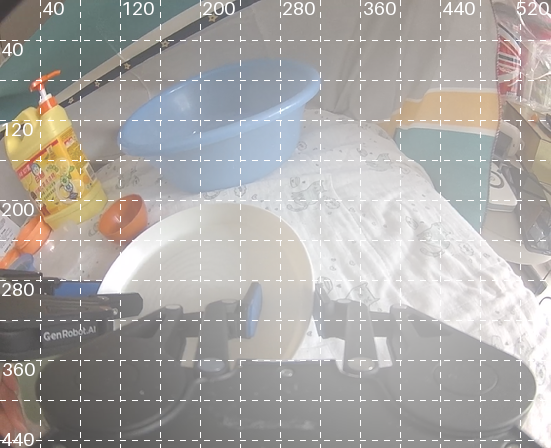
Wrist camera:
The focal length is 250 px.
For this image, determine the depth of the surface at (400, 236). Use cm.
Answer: The camera is 20.1cm from the surface at (400, 236).
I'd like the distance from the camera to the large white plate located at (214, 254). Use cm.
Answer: Estimated at 18.8cm.
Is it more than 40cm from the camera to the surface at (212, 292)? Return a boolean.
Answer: false
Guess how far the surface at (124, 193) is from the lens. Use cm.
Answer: About 36.0cm from the camera.
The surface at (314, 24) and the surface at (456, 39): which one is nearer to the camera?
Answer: That's the surface at (456, 39).
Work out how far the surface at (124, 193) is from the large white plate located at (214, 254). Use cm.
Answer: I get 28.3cm.
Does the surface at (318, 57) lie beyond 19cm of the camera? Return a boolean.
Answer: true
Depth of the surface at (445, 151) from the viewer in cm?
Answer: It's roughly 27.9cm from the lens.
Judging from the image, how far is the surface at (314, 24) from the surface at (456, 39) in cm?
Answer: I get 22.0cm.
